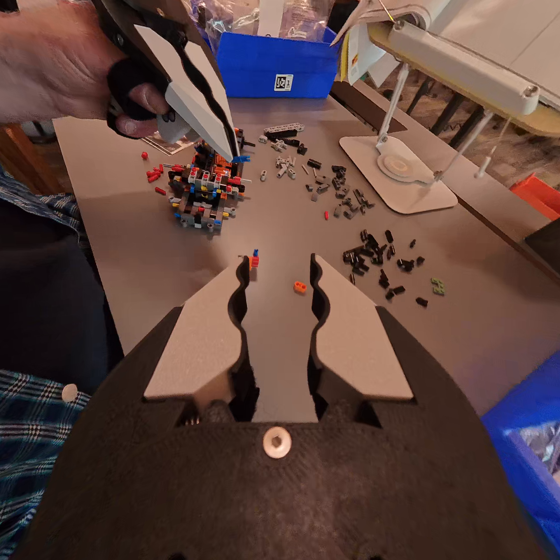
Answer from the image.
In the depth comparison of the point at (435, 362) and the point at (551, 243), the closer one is the point at (435, 362).
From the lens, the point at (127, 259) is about 0.265 m away.
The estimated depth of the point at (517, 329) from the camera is 0.314 m.
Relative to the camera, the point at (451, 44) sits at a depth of 0.305 m.
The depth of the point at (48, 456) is 0.174 m.
